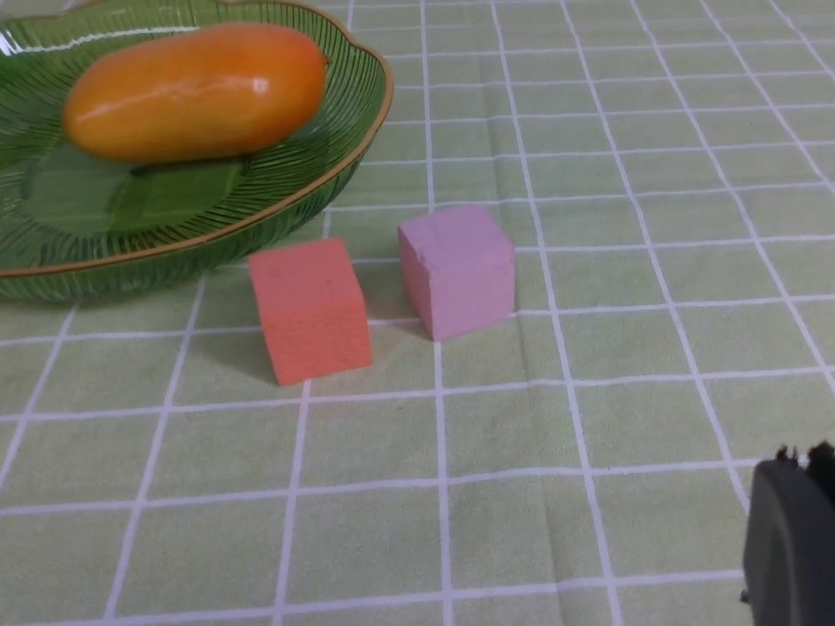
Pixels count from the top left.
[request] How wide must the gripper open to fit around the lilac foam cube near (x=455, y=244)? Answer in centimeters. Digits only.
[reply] 4.7
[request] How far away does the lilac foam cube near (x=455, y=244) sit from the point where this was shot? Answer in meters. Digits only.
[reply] 0.294
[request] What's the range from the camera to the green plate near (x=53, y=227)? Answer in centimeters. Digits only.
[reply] 35.6
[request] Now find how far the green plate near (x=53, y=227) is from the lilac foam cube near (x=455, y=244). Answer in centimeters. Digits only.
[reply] 19.4
